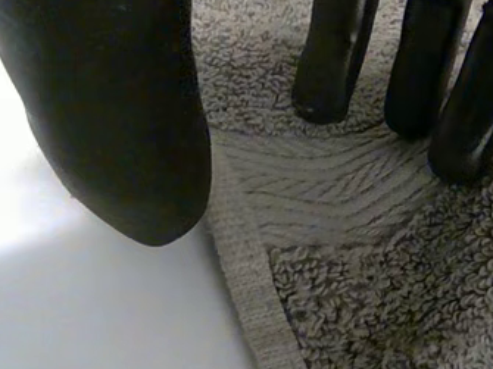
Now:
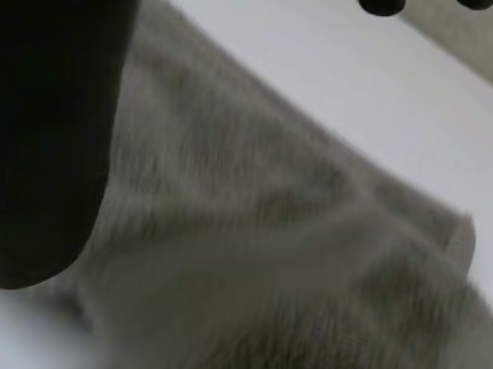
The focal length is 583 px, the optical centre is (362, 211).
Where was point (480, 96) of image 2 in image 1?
out of view
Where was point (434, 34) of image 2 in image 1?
out of view
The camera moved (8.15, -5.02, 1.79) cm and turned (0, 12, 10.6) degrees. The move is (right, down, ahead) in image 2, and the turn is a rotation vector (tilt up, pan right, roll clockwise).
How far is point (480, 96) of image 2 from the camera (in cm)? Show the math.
In image 1: out of view, so can't triangulate
Estimated depth ≈ 57.6 cm
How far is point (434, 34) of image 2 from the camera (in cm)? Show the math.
In image 1: out of view, so can't triangulate
Estimated depth ≈ 61.7 cm
